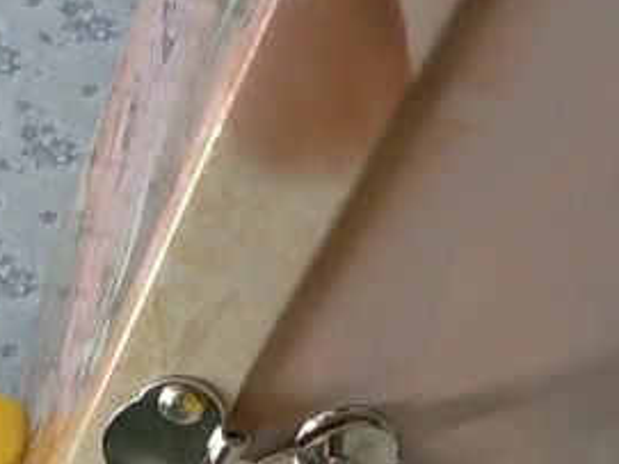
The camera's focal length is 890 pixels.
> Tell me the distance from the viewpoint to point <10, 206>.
75.4 centimeters.
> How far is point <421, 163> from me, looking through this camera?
7.7 centimeters.
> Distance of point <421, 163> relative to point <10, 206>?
72.4 centimeters.
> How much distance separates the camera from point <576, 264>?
8.7 centimeters.
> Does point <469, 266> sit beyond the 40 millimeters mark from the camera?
Yes.
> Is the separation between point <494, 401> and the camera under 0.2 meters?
Yes.
